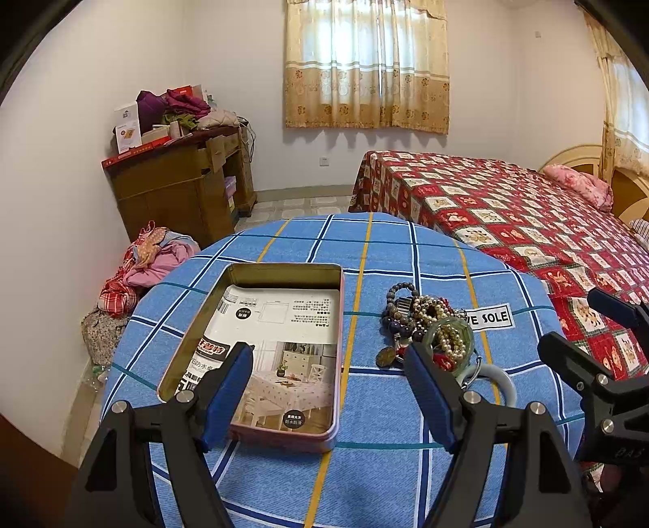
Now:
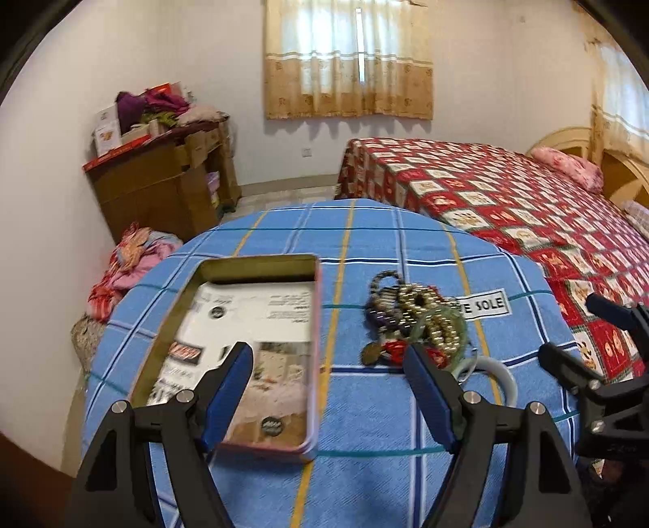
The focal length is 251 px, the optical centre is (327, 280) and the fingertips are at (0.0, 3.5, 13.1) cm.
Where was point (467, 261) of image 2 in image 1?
[476, 277]
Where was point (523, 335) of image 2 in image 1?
[524, 347]
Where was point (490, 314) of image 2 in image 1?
[495, 326]
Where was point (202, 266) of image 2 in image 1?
[229, 269]
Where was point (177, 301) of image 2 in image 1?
[205, 301]
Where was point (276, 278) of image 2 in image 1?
[299, 284]
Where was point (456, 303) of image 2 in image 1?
[465, 315]
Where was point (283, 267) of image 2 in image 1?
[306, 275]
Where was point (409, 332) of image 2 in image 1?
[421, 339]
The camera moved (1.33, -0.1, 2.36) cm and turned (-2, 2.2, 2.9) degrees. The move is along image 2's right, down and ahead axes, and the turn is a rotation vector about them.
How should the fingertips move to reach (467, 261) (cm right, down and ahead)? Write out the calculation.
Match in image 1: (476, 277)
Lens distortion: too large to triangulate
Depth ≈ 29.5 cm
Right of the camera ≈ 18.6 cm
Down from the camera ≈ -2.5 cm
From the fingertips = (right, down, depth) - fingertips = (18.6, -2.5, 29.5) - (0.0, 3.5, 13.1) = (18.6, -6.0, 16.4) cm
Is that point where the fingertips would close? no
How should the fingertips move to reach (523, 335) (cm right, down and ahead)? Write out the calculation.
Match in image 1: (524, 347)
Lens distortion: too large to triangulate
Depth ≈ 20.3 cm
Right of the camera ≈ 21.1 cm
Down from the camera ≈ 6.0 cm
From the fingertips = (right, down, depth) - fingertips = (21.1, 6.0, 20.3) - (0.0, 3.5, 13.1) = (21.1, 2.5, 7.2) cm
Is that point where the fingertips would close? no
